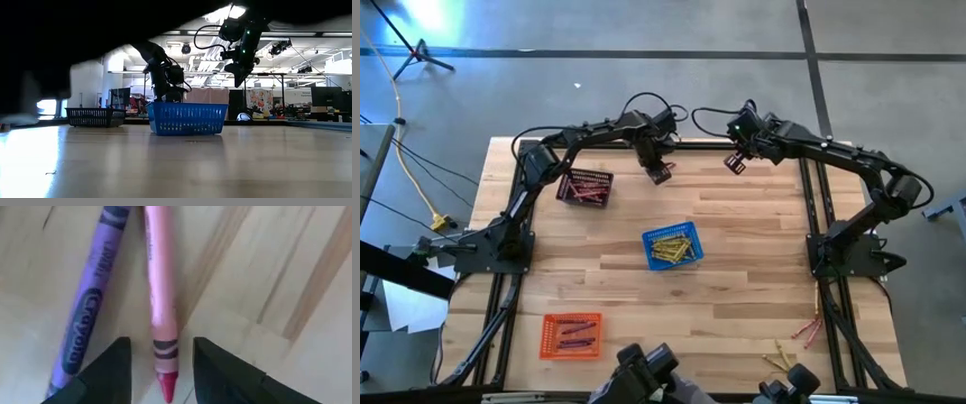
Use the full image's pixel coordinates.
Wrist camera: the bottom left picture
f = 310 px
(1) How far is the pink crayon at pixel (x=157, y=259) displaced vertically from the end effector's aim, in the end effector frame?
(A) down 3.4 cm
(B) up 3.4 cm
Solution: B
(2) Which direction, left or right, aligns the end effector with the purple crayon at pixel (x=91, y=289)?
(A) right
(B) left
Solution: B
